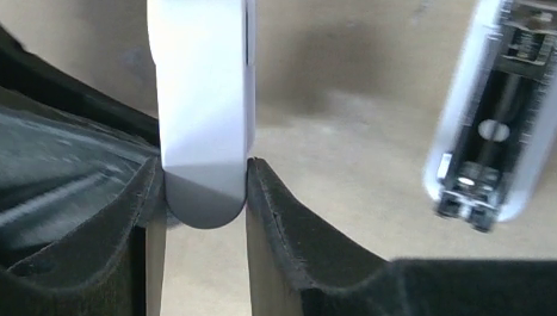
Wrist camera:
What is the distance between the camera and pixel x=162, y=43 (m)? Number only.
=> 0.120
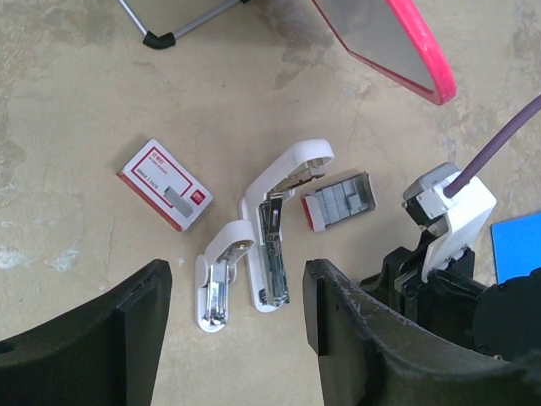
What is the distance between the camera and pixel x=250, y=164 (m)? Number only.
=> 0.388
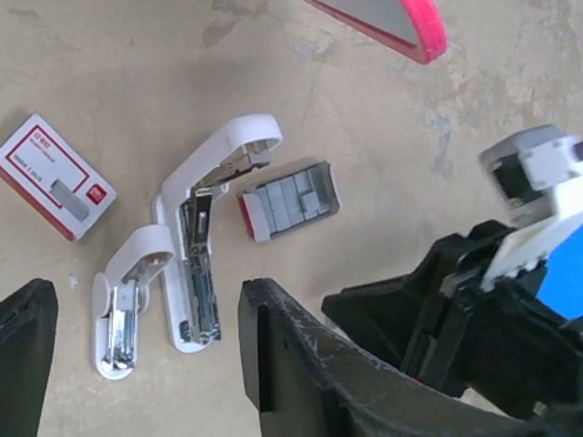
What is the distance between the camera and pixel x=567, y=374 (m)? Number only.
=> 0.286
